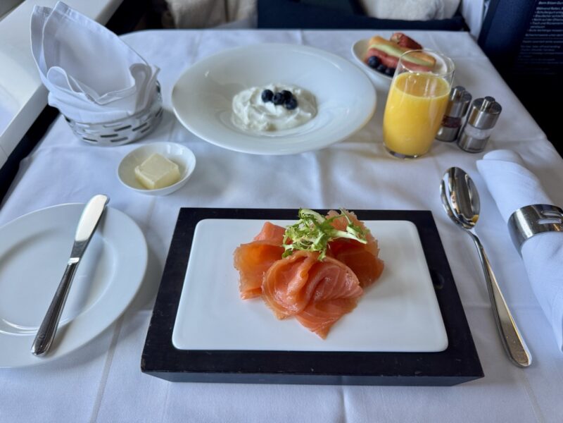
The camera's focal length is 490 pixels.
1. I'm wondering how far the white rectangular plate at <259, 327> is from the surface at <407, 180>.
9.3 inches
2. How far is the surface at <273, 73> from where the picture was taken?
24.6 inches
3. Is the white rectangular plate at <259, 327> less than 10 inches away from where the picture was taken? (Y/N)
N
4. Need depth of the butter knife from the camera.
15.0 inches
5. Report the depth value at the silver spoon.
17.4 inches
